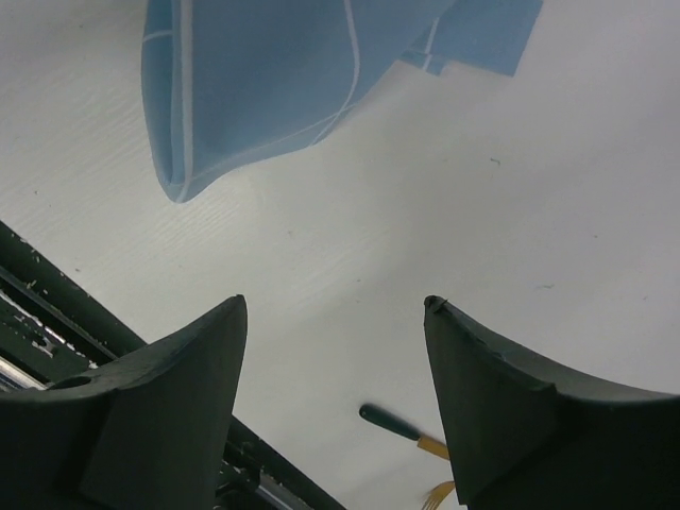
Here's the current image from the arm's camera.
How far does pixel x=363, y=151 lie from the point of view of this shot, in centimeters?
The camera is 28.5 centimeters from pixel x=363, y=151.
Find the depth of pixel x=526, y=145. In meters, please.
The depth is 0.300 meters.
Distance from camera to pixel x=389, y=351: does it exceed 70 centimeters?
no
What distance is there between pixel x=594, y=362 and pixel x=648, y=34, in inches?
Close to 12.1 inches.
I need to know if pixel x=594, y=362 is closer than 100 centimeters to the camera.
yes
